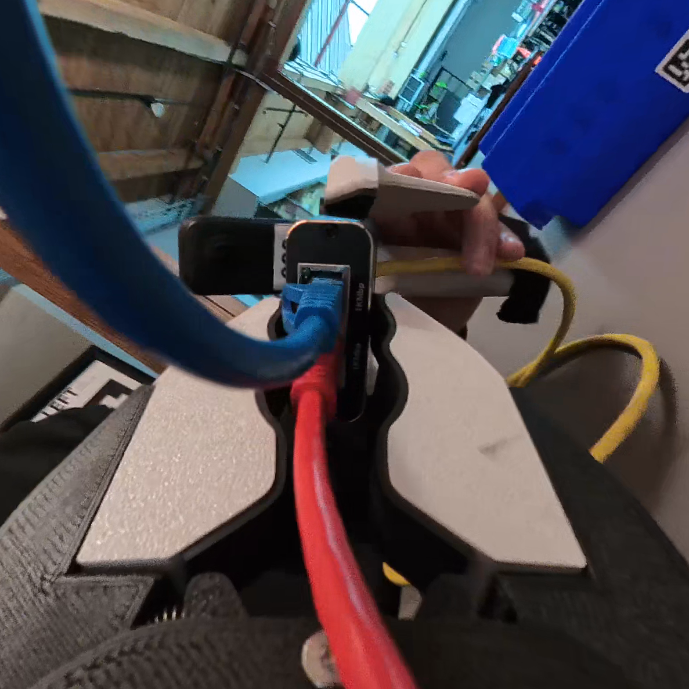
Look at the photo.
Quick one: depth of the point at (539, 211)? 396 mm.
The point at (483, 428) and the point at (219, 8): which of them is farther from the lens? The point at (219, 8).
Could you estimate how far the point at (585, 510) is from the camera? 72 mm.
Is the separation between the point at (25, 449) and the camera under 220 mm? Nope.
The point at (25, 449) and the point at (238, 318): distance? 382 mm.
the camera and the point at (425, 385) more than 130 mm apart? Nope.
